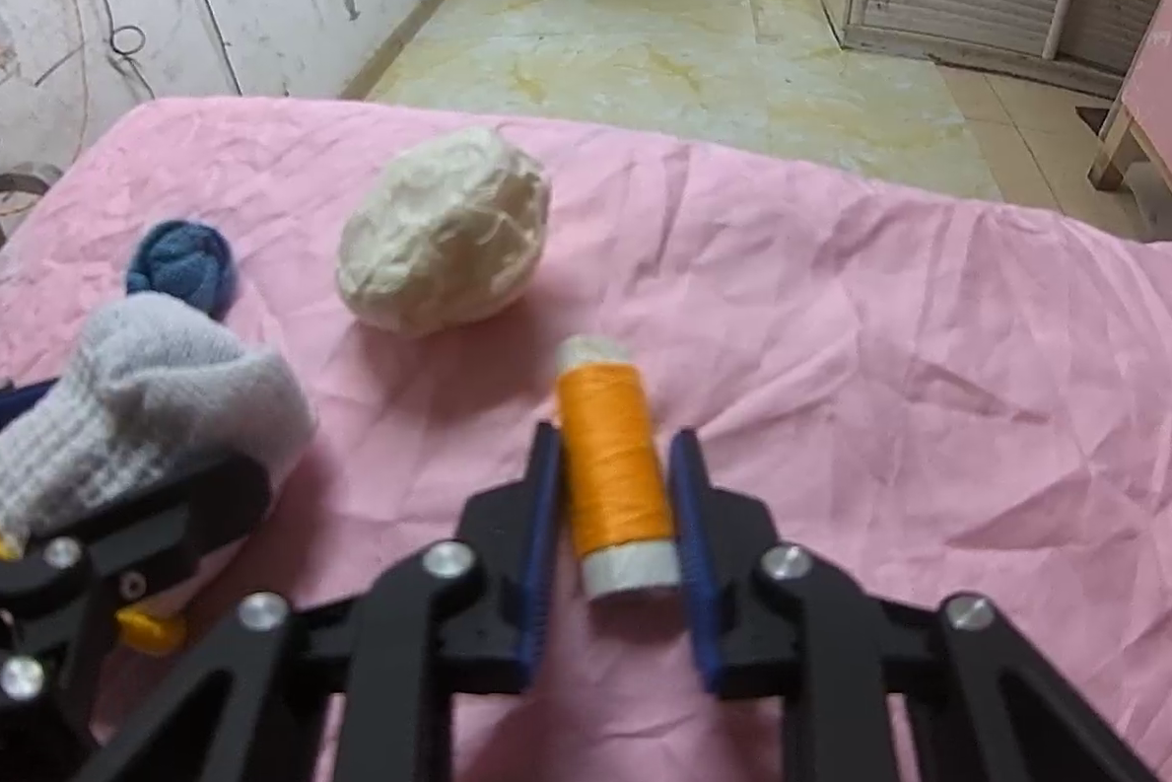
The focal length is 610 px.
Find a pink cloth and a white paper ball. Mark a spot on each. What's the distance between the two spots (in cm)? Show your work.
Pink cloth: at (1026, 406), depth ≈ 11.9 cm
White paper ball: at (446, 237), depth ≈ 12.7 cm
Difference in the image plane ≈ 14.0 cm
Depth difference = 12.7 - 11.9 = 0.8 cm
Total distance = sqrt(difference in the image plane^2 + depth difference^2) = sqrt(14.0^2 + 0.8^2) = 14.0 cm
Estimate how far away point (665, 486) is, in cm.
11.1
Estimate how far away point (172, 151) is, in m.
0.224
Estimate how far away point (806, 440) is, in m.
0.124
